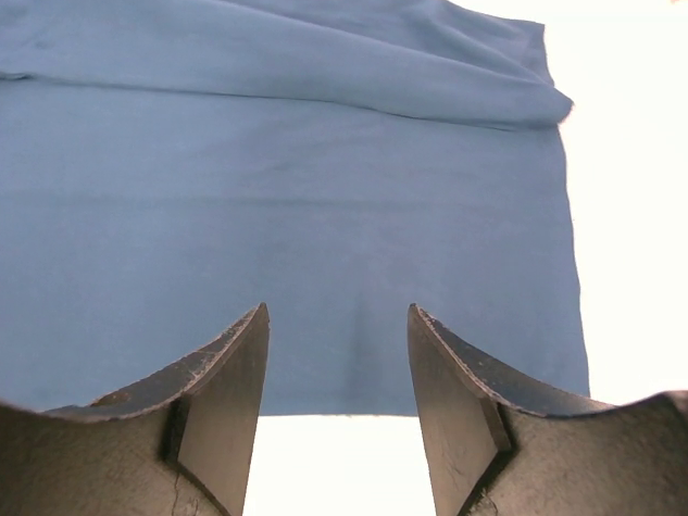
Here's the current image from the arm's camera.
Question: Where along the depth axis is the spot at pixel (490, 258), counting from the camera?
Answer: around 0.293 m

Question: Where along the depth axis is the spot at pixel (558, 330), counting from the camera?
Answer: around 0.278 m

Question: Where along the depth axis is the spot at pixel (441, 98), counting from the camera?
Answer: around 0.334 m

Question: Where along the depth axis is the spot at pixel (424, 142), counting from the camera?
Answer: around 0.321 m

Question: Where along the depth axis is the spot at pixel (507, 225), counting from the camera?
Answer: around 0.302 m

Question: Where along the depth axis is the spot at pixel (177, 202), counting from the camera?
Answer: around 0.296 m

